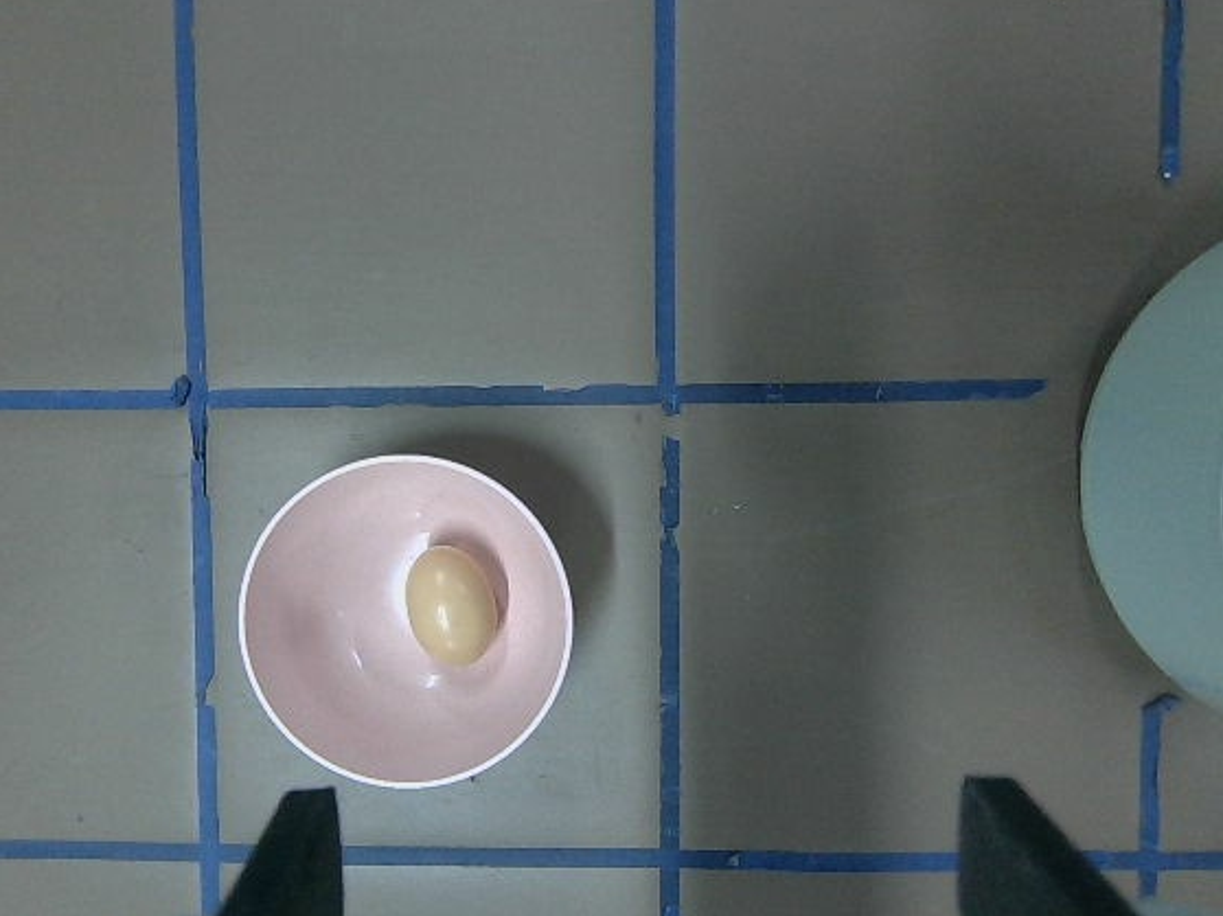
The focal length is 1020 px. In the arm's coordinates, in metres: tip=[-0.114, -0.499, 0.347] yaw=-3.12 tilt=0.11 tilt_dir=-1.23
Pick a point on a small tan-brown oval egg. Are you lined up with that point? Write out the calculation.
Small tan-brown oval egg: at (452, 608)
Spot straight below the gripper: (618, 556)
Error right in the image: about -0.079 m
Error up in the image: about -0.019 m
Image right, in the arm's axes = (cos(yaw), sin(yaw)) = (cos(-3.12), sin(-3.12)) = (-1.000, -0.022)
Image up, in the arm's axes = (-sin(yaw), cos(yaw)) = (0.022, -1.000)
Move = error right * image right + error up * image up = -0.079 * (-1.000, -0.022) + (-0.019) * (0.022, -1.000) = (0.079, 0.021) m
Goal = tip + move = (-0.114, -0.499) + (0.079, 0.021) = (-0.035, -0.478) m
Length of the move = sqrt(0.079^2 + 0.021^2) = 0.082 m
Lined up (within 0.02 m)? 0.082 >= 0.02, so no
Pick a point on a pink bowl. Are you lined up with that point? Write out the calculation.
Pink bowl: at (345, 680)
Spot straight below the gripper: (618, 556)
Error right in the image: about -0.134 m
Error up in the image: about -0.055 m
Image right, in the arm's axes = (cos(yaw), sin(yaw)) = (cos(-3.12), sin(-3.12)) = (-1.000, -0.022)
Image up, in the arm's axes = (-sin(yaw), cos(yaw)) = (0.022, -1.000)
Move = error right * image right + error up * image up = -0.134 * (-1.000, -0.022) + (-0.055) * (0.022, -1.000) = (0.133, 0.058) m
Goal = tip + move = (-0.114, -0.499) + (0.133, 0.058) = (0.019, -0.441) m
Length of the move = sqrt(0.133^2 + 0.058^2) = 0.145 m
Lined up (within 0.02 m)? 0.145 >= 0.02, so no
